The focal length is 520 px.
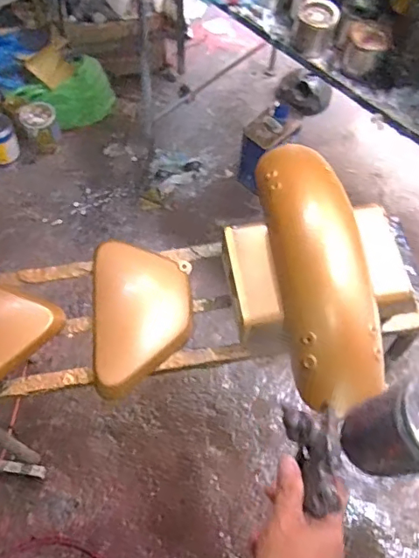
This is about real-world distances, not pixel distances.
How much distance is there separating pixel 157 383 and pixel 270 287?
0.679m

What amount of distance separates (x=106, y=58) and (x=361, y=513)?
1.507 m

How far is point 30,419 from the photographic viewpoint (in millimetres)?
1302

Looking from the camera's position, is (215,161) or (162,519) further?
(215,161)

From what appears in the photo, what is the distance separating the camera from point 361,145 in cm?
157.3

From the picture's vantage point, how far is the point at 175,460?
1270 mm

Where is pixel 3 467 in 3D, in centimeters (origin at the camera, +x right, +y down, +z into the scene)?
(-48.0, 44.1, 120.5)

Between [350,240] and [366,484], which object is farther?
[366,484]

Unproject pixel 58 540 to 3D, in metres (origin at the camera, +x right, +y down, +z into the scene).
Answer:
(-0.343, 0.595, 1.176)

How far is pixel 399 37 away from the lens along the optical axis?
0.961 m

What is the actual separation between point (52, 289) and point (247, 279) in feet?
2.707

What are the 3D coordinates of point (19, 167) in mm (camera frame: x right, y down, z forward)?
(-575, -339, 1548)

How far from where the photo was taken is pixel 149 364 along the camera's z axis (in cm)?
77.6

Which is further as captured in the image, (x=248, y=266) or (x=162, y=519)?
(x=162, y=519)

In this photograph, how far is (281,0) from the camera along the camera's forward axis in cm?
95.3

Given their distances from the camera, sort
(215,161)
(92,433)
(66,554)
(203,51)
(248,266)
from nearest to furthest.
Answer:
(248,266)
(66,554)
(92,433)
(215,161)
(203,51)

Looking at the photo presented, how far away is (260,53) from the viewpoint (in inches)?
68.39

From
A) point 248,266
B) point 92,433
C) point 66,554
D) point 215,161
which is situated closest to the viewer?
point 248,266

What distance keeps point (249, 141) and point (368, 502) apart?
0.947 meters

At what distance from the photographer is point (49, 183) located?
165.6 centimetres

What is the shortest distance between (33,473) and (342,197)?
0.950m

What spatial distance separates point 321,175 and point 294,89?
975mm

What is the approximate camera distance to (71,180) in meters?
1.706
